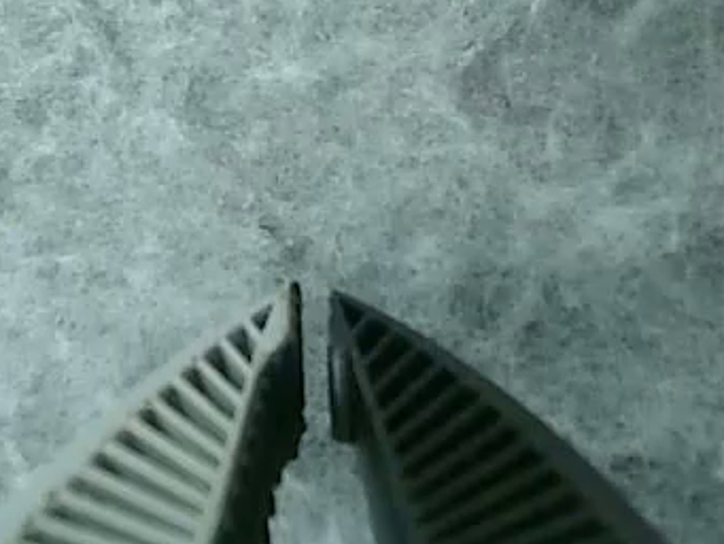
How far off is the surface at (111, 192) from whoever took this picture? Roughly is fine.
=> 17 cm
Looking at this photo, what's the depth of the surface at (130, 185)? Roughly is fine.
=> 17 cm
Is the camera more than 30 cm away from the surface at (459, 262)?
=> no
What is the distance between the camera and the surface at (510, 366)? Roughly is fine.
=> 16 cm
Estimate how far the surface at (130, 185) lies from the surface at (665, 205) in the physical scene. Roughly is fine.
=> 9 cm
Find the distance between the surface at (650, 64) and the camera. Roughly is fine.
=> 17 cm
